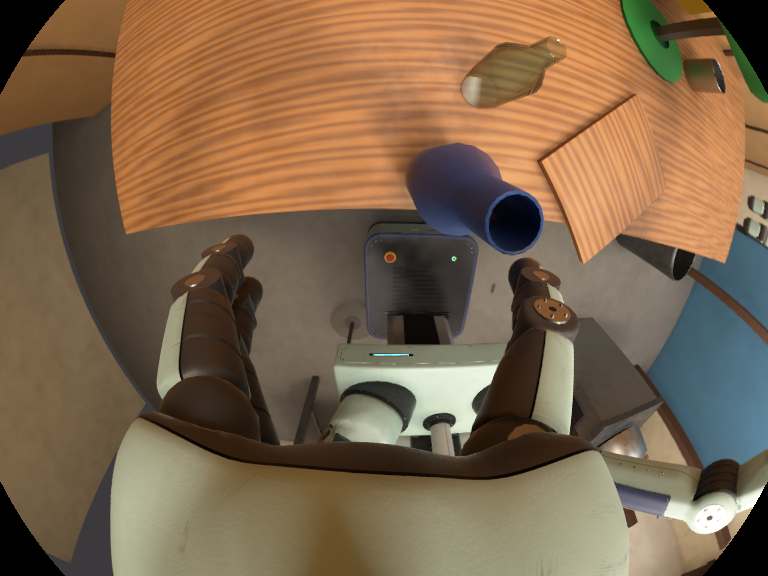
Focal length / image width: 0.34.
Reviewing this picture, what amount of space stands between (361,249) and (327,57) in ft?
3.46

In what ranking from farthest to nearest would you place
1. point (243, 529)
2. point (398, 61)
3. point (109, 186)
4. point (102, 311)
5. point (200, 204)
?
1. point (102, 311)
2. point (109, 186)
3. point (200, 204)
4. point (398, 61)
5. point (243, 529)

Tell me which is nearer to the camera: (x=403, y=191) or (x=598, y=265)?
(x=403, y=191)

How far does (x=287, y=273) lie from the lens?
1.40 m

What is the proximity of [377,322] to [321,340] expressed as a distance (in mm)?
581

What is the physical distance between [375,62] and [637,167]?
0.55m

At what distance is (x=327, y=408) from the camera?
2018 millimetres

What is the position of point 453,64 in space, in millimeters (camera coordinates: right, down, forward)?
(108, -349, 288)

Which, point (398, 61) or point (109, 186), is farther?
point (109, 186)

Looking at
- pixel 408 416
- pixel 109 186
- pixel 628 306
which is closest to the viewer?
pixel 408 416

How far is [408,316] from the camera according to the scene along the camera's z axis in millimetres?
1181

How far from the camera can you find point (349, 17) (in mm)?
247

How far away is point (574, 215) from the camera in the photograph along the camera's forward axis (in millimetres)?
380

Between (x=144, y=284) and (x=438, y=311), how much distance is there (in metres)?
2.22

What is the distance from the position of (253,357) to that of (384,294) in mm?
1263

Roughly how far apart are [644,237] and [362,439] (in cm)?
80.7

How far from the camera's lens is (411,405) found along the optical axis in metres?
0.53

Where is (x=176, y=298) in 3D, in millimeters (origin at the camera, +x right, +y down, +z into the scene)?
(-76, 4, 74)

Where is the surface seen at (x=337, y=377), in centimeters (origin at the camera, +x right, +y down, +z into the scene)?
(-10.0, 19.3, 52.9)

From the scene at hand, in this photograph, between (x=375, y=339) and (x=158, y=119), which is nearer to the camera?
(x=158, y=119)

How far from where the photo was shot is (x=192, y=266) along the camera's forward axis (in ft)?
4.54

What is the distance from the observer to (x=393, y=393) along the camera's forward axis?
20.17 inches

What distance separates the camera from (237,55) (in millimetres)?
266
